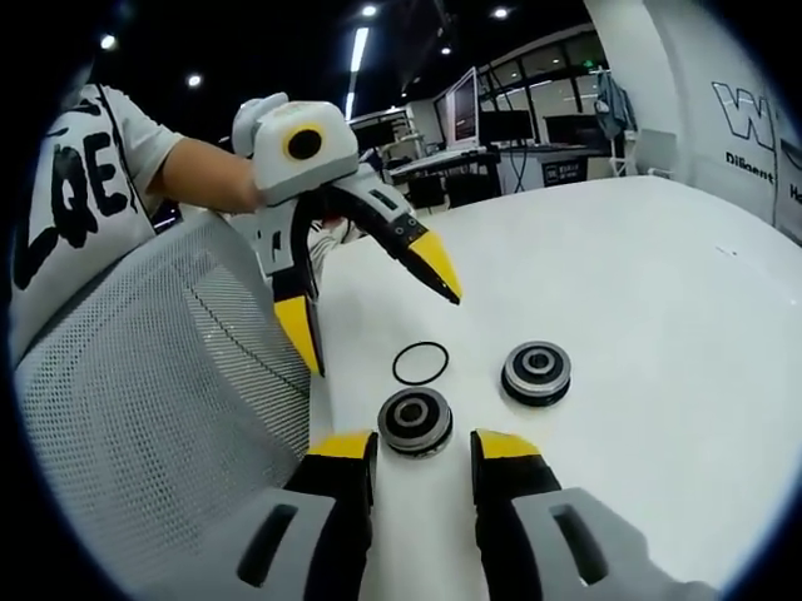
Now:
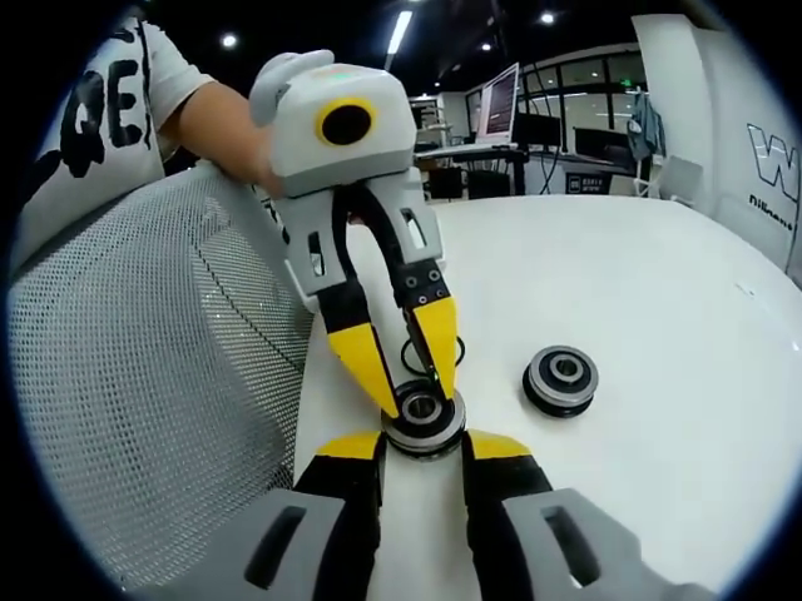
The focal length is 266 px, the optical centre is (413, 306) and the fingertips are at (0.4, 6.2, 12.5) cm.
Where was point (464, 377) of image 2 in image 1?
[447, 380]
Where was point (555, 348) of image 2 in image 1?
[527, 345]
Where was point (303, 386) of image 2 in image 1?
[311, 409]
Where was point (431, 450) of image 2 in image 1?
[421, 449]
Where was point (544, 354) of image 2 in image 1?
[517, 352]
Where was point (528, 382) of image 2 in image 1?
[505, 378]
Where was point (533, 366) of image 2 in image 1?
[508, 363]
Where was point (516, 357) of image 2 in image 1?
[494, 356]
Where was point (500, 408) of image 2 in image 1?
[482, 405]
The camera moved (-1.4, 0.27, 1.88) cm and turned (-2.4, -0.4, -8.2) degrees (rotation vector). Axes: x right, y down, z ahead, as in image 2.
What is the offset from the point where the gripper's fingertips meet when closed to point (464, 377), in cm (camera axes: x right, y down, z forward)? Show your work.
Match in image 1: (447, 380)
Lens distortion: small
With the camera's turn undone = (447, 380) rotated by (2.4, 0.4, 8.2) degrees = (438, 372)
Disparity in x = 438 - 464 = -26 px
Pixels from centre = 438 - 413 = 25 px
Depth = (focal length * move right - pixels from centre * move ahead) / disparity = (266 * (-1.4) - 25 * 1.88) / (-26) = (-372.4 - 47) / (-26) = -419.4 / (-26) = 16.1 cm
Right of the camera: about 3.2 cm
Down from the camera: about 4.5 cm
Offset = (right, down, depth) - fingertips = (3.2, 4.5, 16.1) - (0.4, 6.2, 12.5) = (2.8, -1.7, 3.6) cm
Would the fingertips close on that exact spot? no
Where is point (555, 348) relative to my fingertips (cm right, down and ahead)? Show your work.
Match in image 1: (527, 345)
Lens distortion: too large to triangulate
Depth: about 14.2 cm
Right of the camera: about 8.5 cm
Down from the camera: about 2.5 cm
Offset = (right, down, depth) - fingertips = (8.5, 2.5, 14.2) - (0.4, 6.2, 12.5) = (8.1, -3.7, 1.7) cm
Would the fingertips close on that exact spot? no
